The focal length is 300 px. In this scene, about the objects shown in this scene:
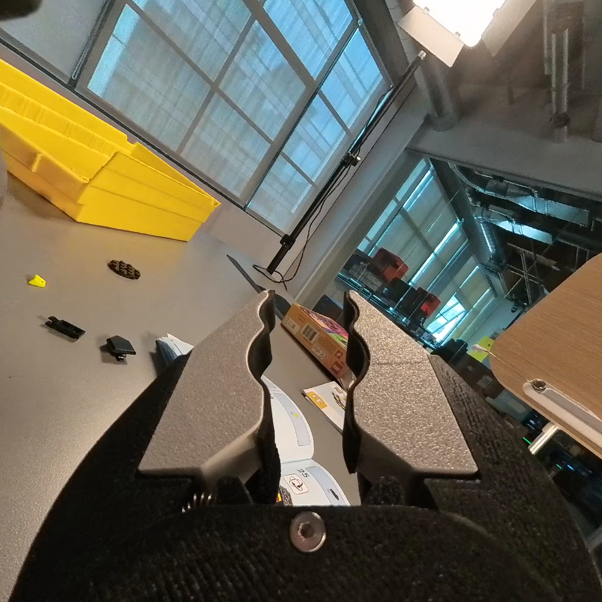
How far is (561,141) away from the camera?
2.502 metres

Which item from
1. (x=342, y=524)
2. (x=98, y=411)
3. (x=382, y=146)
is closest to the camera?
(x=342, y=524)

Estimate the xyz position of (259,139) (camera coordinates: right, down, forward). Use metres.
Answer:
(-0.392, -1.550, 3.101)

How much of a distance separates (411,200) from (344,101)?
1.874 m

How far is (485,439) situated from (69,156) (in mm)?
688

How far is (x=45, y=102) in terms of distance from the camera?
46.9 centimetres

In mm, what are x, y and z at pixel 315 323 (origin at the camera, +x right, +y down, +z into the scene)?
(26, 41, 502)

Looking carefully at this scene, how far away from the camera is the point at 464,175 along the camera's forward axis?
3.760 metres

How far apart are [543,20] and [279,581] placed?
332.9cm

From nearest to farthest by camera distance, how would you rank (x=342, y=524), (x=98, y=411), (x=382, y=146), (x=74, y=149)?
(x=342, y=524), (x=98, y=411), (x=74, y=149), (x=382, y=146)

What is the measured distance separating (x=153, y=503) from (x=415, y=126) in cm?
407.8

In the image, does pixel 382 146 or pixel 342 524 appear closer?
pixel 342 524

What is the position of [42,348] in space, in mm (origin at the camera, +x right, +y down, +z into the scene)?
(-157, 30, 191)

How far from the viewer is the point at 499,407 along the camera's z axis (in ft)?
13.186

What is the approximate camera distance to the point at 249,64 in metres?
2.768

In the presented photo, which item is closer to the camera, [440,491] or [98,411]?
[440,491]

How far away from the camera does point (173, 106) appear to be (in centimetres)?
262.2

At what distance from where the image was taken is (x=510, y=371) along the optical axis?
1.092 ft

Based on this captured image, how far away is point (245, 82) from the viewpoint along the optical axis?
281.1 centimetres

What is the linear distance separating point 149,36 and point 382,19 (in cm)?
206.5

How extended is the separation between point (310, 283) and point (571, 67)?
2844 millimetres

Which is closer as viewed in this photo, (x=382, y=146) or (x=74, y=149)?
(x=74, y=149)

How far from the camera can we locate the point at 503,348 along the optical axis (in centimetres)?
35.3
